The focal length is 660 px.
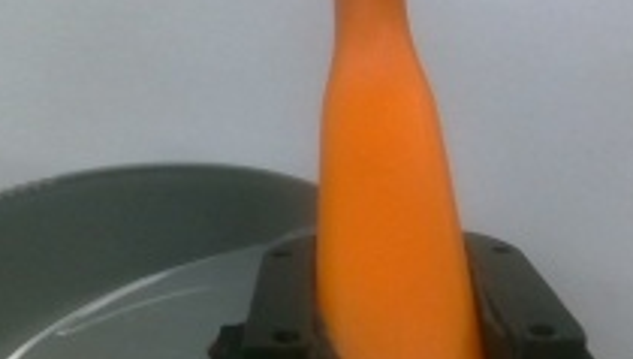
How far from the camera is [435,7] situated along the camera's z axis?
0.301 metres

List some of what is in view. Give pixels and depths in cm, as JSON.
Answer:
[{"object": "orange spatula", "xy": [399, 327], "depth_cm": 8.7}]

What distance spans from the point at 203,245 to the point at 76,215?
0.037 m

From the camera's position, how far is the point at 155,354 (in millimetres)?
172

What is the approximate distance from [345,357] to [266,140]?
0.159 m

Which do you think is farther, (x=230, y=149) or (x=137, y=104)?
(x=137, y=104)

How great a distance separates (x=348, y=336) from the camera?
87 millimetres

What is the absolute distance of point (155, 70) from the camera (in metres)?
0.280

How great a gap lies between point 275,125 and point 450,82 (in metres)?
0.069

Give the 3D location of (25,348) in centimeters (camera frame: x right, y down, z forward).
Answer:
(-8.0, 4.6, 17.6)

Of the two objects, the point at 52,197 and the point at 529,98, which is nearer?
the point at 52,197

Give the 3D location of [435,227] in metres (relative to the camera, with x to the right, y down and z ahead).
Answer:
(0.019, 0.008, 0.104)

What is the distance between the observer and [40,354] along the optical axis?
0.174m

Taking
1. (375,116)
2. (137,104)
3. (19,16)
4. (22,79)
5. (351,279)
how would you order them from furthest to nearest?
1. (19,16)
2. (22,79)
3. (137,104)
4. (375,116)
5. (351,279)

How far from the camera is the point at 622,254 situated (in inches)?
7.24

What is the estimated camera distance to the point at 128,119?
10.05 inches

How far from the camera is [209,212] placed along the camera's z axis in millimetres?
194

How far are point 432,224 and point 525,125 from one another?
0.142 meters
